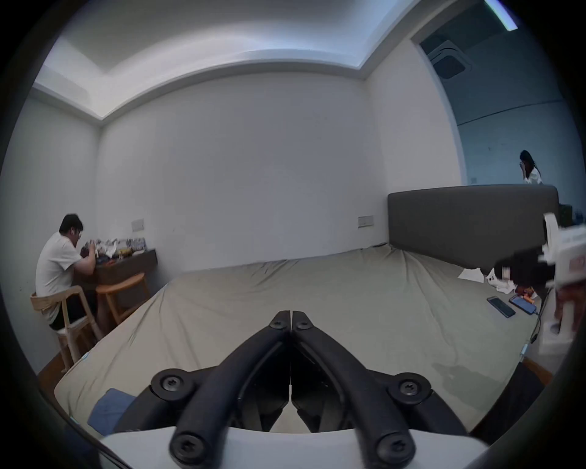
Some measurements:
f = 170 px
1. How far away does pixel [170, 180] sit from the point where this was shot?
I'd say 1.244 m.
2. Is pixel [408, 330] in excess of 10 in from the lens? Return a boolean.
true
